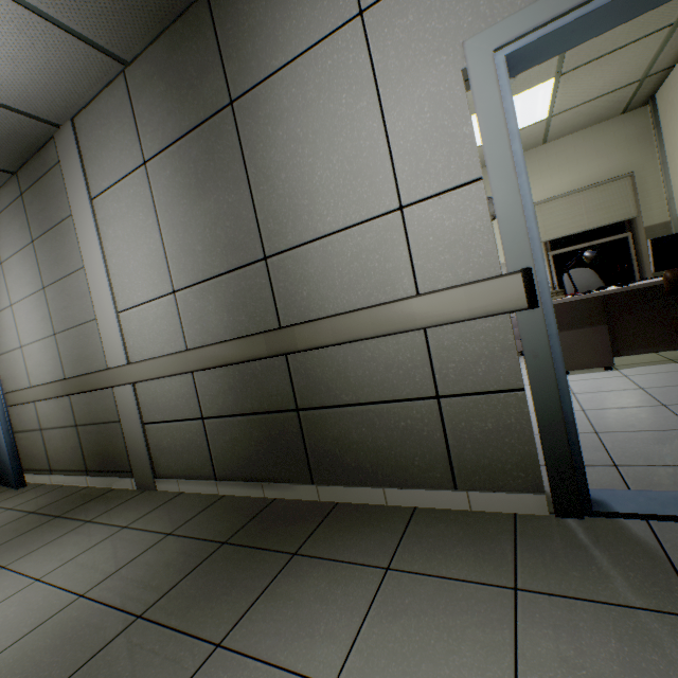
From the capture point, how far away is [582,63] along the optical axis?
361cm

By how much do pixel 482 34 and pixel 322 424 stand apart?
6.90ft

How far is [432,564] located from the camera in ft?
4.73

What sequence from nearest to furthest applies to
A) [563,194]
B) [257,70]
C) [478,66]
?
[478,66]
[257,70]
[563,194]

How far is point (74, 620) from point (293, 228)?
7.35 ft

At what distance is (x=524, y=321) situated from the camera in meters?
1.53

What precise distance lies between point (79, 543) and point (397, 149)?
10.4ft

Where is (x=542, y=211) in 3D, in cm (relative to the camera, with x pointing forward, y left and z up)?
(559, -336, 210)

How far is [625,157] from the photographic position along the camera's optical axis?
5.08 m

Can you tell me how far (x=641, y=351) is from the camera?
357cm

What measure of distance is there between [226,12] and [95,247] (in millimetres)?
2064

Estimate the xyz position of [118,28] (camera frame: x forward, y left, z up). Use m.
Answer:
(2.22, 1.45, 2.04)

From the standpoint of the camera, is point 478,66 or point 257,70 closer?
point 478,66

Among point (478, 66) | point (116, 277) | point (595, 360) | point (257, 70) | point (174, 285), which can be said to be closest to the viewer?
point (478, 66)

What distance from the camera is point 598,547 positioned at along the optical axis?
1.35 metres

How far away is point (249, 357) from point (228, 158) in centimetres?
131

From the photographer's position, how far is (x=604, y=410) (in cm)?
267

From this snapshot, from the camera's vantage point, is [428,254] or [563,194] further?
[563,194]

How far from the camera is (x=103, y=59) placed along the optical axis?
2.42 meters

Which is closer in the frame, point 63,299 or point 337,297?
point 337,297

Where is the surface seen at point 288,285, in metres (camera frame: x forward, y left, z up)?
(2.12, 0.32, 0.34)

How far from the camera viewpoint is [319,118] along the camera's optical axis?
189 cm

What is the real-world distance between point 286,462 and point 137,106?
112 inches
